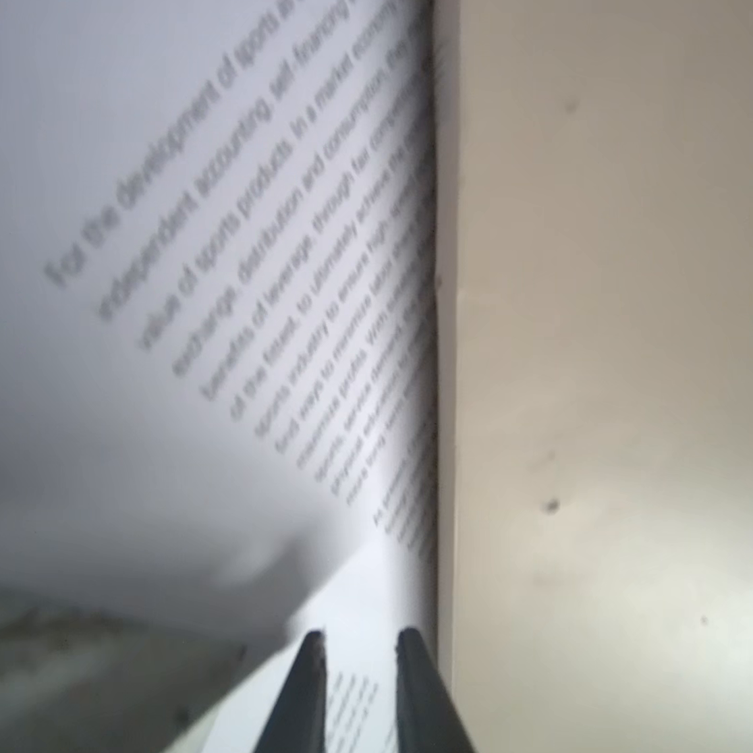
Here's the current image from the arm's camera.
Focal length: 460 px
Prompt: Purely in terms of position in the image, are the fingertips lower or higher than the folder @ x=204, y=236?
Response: lower

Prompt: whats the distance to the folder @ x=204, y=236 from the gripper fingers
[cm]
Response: roughly 8.1 centimeters

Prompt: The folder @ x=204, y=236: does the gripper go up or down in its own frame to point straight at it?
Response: up

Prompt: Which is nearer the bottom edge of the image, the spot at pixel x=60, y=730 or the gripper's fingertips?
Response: the spot at pixel x=60, y=730

